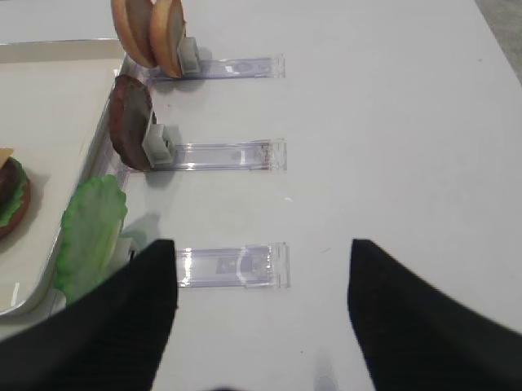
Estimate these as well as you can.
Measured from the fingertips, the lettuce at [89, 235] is 0.21 m away.
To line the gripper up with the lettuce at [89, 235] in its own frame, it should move 0.12 m to the left and 0.07 m down.
